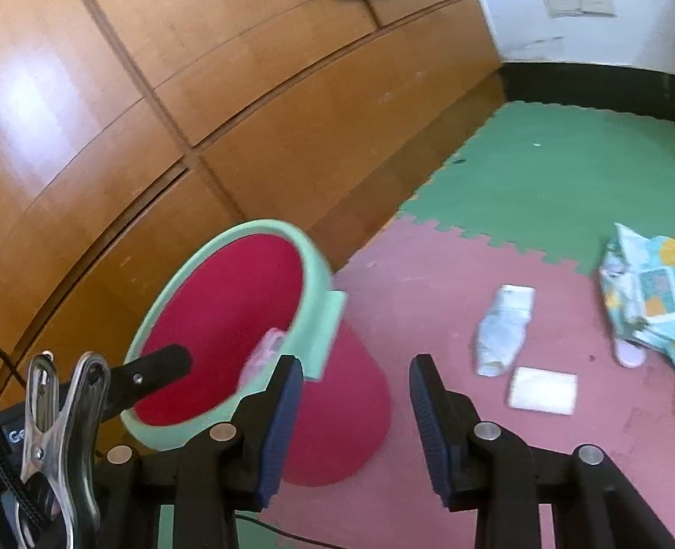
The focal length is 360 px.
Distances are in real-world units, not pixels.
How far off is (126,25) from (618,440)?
0.743 metres

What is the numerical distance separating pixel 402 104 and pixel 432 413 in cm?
63.3

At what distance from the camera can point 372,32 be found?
1.684 ft

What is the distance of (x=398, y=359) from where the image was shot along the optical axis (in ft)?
1.583

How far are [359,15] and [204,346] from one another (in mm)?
564

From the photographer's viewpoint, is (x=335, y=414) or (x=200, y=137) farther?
(x=200, y=137)

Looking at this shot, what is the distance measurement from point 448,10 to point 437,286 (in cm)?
60.7

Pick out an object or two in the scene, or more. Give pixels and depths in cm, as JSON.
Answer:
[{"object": "patterned packet", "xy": [652, 301], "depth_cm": 30.2}]

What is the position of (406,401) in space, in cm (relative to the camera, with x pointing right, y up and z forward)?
(8.8, -16.4, 43.0)

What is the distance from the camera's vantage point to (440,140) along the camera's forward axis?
732 millimetres

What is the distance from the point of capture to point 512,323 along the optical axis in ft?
1.329

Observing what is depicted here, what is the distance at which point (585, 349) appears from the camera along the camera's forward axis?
35.0 centimetres

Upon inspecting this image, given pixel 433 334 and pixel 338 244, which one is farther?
pixel 338 244

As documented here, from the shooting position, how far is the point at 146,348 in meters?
0.348

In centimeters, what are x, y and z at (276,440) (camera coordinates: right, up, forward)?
(-1.6, -4.2, 8.1)

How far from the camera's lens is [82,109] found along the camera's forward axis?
30.3 centimetres

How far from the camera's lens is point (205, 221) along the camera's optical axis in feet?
1.484

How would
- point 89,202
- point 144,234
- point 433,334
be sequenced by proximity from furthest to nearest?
1. point 433,334
2. point 144,234
3. point 89,202
